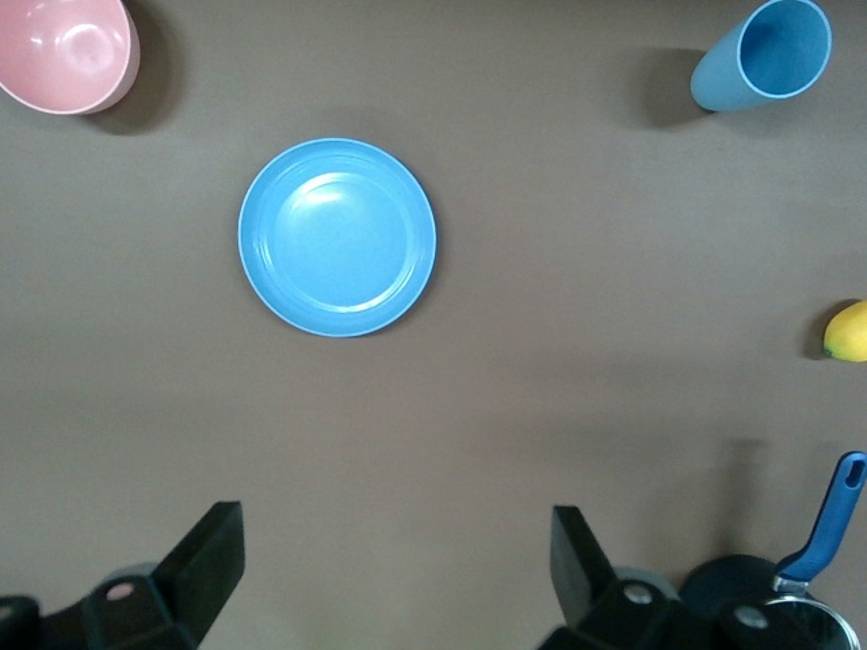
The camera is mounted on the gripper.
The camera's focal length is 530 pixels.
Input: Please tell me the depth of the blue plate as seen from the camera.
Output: 544 mm
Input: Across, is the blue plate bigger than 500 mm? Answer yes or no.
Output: No
